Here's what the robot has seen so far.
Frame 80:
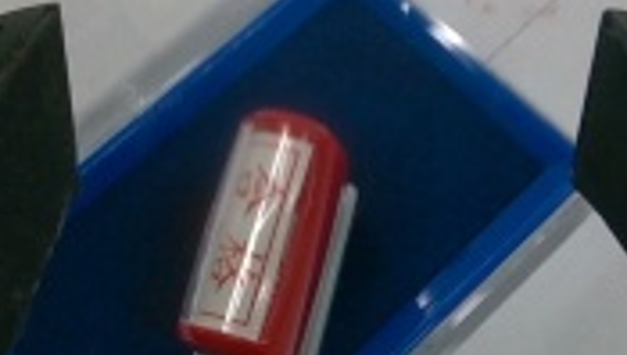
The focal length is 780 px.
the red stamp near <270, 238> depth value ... 13 cm
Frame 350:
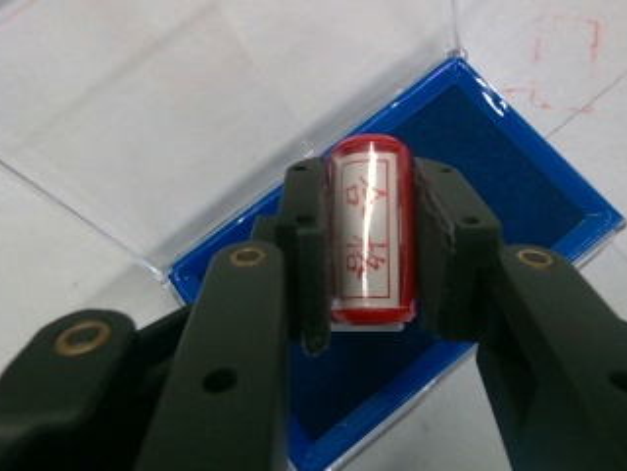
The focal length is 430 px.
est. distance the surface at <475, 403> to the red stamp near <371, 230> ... 8 cm
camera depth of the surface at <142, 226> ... 17 cm
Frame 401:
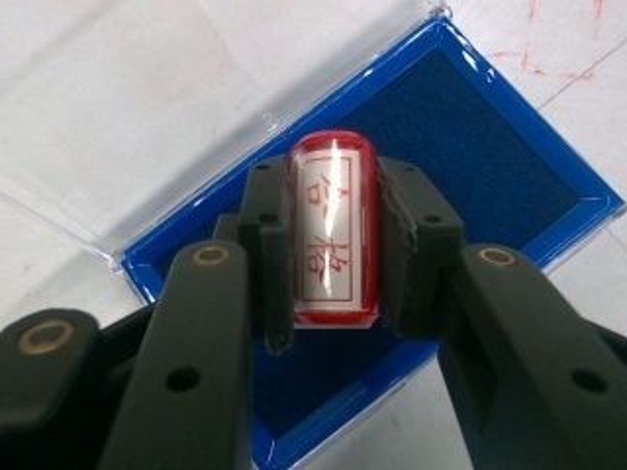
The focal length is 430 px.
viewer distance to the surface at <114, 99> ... 16 cm
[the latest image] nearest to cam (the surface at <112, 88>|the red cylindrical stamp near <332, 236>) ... the red cylindrical stamp near <332, 236>
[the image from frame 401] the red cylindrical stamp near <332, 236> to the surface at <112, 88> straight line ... 12 cm
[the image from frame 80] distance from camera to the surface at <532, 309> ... 18 cm
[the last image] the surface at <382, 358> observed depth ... 13 cm
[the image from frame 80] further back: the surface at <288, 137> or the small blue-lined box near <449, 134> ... the small blue-lined box near <449, 134>
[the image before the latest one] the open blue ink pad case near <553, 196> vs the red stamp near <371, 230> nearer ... the red stamp
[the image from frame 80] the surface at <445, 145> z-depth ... 18 cm
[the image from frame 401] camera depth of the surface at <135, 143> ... 16 cm
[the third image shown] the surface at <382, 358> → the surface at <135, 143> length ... 12 cm
